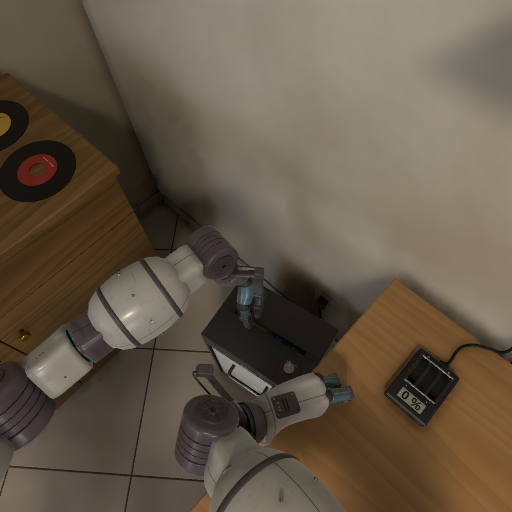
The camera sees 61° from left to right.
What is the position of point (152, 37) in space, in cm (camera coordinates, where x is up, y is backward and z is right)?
(52.0, -102.5, -24.6)

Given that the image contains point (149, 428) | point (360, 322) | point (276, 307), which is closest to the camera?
point (360, 322)

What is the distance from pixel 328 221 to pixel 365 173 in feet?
0.77

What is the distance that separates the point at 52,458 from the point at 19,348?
0.58m

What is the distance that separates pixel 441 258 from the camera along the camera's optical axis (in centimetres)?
80.9

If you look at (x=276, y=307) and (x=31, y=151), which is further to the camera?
(x=276, y=307)

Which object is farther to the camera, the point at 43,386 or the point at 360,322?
the point at 360,322

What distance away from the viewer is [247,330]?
120.7 centimetres

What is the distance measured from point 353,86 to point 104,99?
1018mm

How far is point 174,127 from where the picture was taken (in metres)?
1.30

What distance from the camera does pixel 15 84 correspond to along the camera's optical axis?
1110 mm

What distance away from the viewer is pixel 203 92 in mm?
1029

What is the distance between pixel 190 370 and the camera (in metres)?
1.60

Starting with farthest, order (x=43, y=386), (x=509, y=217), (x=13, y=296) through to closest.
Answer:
(x=13, y=296)
(x=43, y=386)
(x=509, y=217)

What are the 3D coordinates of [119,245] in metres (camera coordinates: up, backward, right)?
(0.029, -1.174, -0.372)

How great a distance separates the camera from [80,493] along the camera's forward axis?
4.686 ft

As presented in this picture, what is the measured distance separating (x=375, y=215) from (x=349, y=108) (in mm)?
240

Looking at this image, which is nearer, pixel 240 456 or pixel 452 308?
pixel 240 456

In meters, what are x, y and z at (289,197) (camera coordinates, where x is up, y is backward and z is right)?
(0.147, -1.079, 0.084)

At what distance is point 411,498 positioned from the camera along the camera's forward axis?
74.2cm

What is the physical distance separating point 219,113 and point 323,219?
0.36m

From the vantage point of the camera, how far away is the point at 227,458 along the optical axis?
1.777ft

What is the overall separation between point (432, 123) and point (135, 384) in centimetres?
136.6
